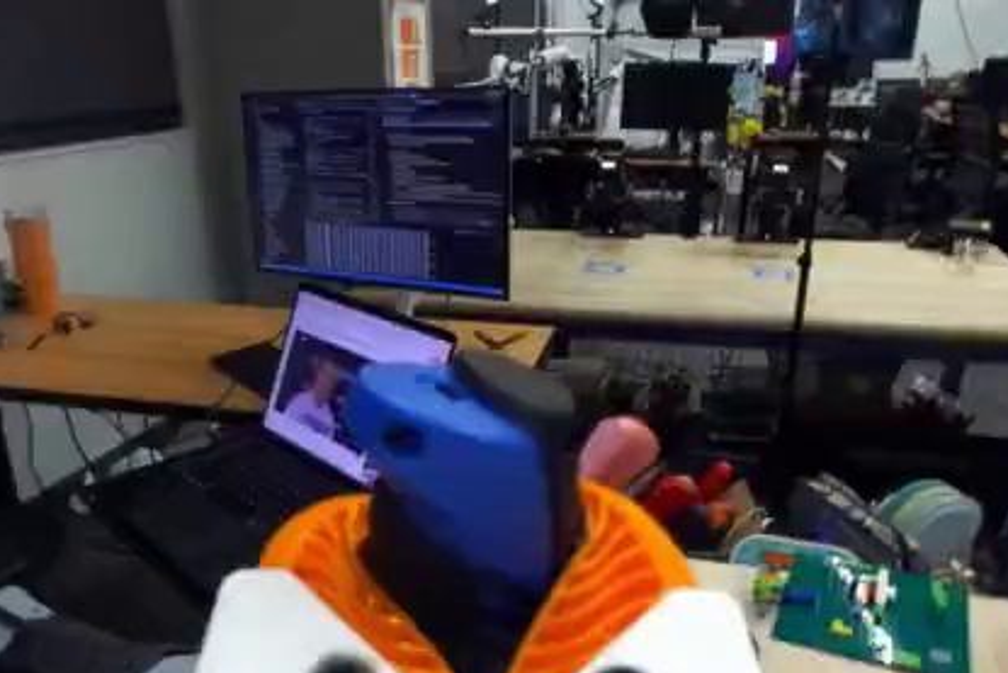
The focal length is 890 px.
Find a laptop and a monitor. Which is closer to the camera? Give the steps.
Laptop: pixel (197, 509), depth ≈ 101.9 cm
Monitor: pixel (375, 161), depth ≈ 161.2 cm
Depths: 101.9 < 161.2
Answer: laptop
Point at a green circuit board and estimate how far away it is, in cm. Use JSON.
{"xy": [904, 632], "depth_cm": 79.0}
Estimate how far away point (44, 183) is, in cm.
257.3
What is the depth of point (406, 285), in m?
1.665
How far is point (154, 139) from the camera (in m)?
3.040
